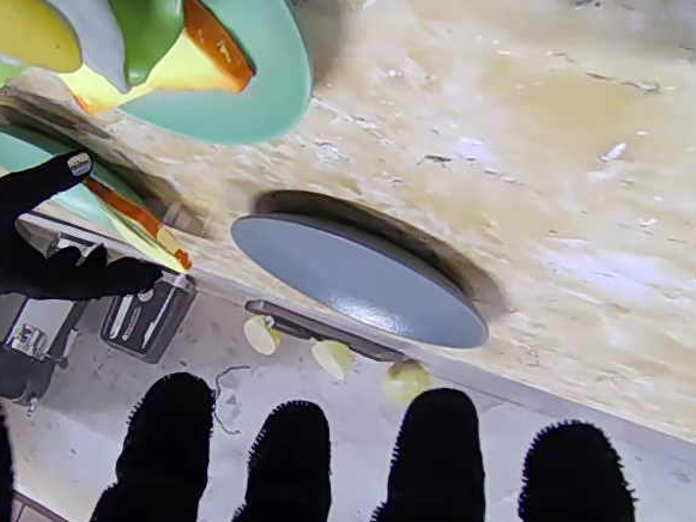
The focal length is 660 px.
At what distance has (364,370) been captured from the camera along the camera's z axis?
68.2 cm

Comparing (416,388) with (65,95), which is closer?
(65,95)

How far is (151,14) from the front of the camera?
0.21 metres

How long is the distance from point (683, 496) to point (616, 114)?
1.525ft

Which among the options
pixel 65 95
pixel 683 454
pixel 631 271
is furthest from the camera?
pixel 683 454

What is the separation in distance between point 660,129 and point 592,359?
10.31 inches

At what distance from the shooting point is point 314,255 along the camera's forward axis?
17.97 inches

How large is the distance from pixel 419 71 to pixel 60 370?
648mm

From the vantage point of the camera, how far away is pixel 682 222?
0.26 meters

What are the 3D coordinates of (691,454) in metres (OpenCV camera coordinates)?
(0.273, 0.160, 0.584)

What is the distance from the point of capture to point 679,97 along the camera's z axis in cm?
20.6

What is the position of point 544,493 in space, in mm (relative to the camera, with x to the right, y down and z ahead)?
(34, 41, 122)

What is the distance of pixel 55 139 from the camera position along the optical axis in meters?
0.48

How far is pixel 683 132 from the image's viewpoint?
21.9 centimetres

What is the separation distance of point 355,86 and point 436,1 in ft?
0.20

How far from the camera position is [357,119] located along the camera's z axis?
282 mm

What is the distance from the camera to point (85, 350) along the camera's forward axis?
0.74 meters

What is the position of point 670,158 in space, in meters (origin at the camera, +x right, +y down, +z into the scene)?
(0.098, -0.031, 0.233)

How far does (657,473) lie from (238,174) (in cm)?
43.5

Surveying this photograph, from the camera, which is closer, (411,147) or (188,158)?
(411,147)

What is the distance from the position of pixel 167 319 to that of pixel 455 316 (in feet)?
1.37

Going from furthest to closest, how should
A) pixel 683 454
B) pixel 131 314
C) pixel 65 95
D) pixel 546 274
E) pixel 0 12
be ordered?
1. pixel 131 314
2. pixel 683 454
3. pixel 65 95
4. pixel 546 274
5. pixel 0 12

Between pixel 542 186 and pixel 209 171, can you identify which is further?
pixel 209 171
